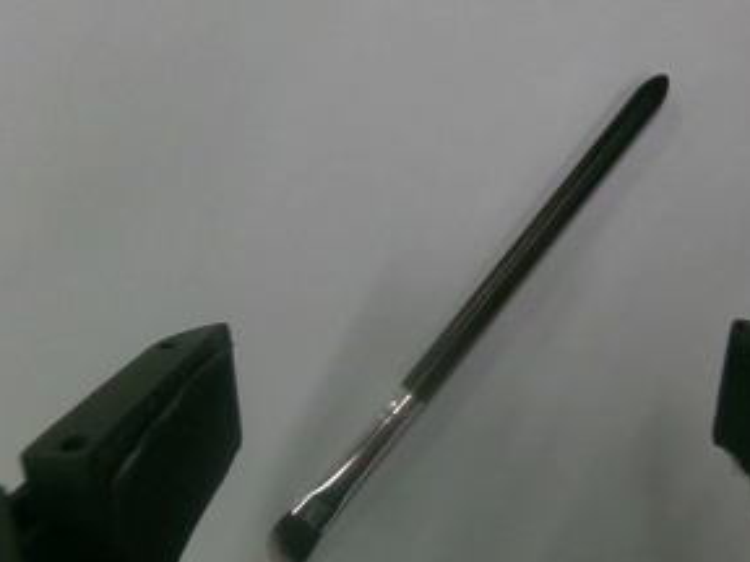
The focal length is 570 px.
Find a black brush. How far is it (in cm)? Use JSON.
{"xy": [483, 305], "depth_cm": 14.1}
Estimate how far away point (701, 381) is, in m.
0.14
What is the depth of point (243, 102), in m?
0.15
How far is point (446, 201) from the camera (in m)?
0.15
